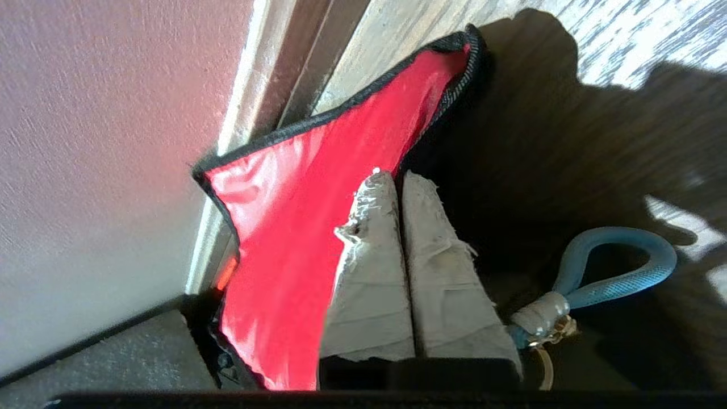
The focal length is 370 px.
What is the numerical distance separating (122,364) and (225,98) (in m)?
0.53

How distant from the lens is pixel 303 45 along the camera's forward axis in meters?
0.27

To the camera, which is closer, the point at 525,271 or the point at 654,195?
the point at 654,195

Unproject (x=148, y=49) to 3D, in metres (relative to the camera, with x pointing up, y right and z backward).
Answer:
(0.096, -0.131, -0.221)

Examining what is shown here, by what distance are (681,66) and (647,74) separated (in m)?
0.01

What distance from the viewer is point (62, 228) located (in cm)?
32.8

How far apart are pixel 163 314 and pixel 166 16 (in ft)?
1.93

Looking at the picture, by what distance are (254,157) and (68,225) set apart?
19.2 centimetres

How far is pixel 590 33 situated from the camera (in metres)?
0.17

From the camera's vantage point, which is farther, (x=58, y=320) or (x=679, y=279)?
(x=58, y=320)

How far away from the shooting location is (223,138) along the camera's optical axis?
0.34 meters

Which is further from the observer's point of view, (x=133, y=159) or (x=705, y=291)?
(x=133, y=159)

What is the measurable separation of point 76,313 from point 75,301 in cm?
5.2

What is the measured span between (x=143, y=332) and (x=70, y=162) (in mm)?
466

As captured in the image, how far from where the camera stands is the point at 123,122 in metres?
0.26

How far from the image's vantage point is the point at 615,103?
168 millimetres

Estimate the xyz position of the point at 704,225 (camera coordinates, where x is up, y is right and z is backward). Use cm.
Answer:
(-0.8, 15.1, -16.0)

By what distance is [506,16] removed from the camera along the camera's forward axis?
18.8 centimetres

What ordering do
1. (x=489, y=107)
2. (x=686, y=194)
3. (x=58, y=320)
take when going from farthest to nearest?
(x=58, y=320) → (x=489, y=107) → (x=686, y=194)

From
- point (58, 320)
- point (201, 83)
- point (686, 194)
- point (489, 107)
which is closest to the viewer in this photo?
point (686, 194)

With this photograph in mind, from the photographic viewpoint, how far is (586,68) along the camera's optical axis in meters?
0.17

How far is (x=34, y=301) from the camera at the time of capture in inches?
16.45

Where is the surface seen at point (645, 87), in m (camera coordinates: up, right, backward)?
(0.053, 0.124, -0.158)
